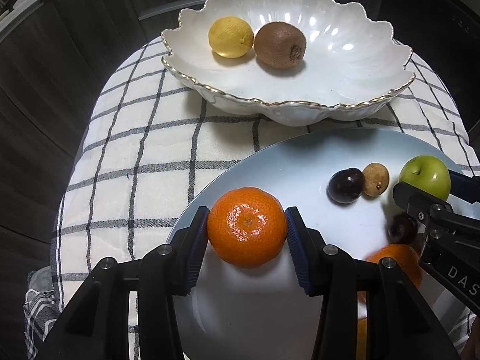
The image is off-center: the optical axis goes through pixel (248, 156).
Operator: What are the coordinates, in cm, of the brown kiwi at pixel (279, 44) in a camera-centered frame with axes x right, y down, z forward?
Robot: 3.4, -12.2, 18.9
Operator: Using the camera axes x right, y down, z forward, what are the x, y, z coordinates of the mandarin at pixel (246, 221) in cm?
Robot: 0.0, 3.0, 9.9
